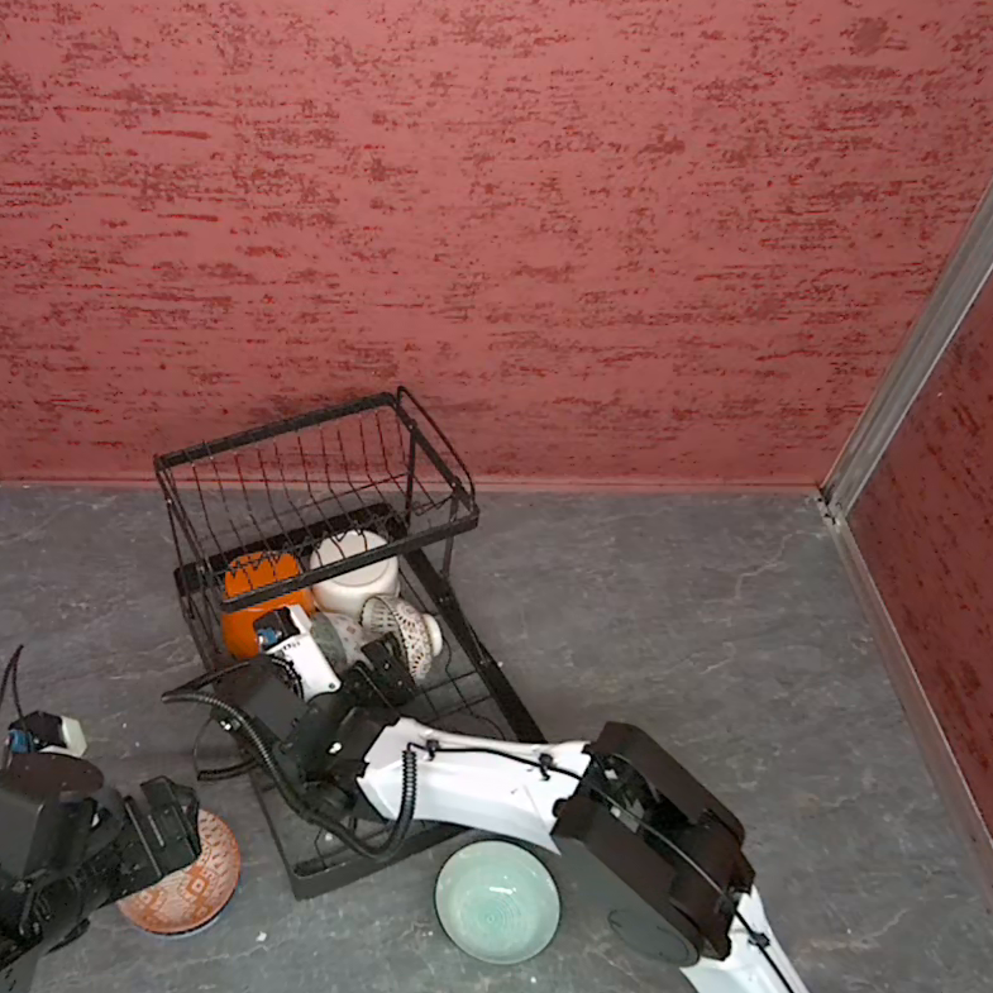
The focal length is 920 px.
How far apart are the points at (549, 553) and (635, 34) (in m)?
0.58
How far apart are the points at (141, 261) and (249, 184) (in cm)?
15.8
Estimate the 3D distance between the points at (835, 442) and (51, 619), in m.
1.03
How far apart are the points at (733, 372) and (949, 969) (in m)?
0.68
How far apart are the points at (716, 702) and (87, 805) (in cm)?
73.9
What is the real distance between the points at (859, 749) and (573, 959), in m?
0.41
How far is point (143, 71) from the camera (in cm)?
85.1
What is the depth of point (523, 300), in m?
1.05
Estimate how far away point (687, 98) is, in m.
0.88
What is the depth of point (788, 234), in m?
0.99
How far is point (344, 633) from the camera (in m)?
0.94
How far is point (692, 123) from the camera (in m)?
0.89
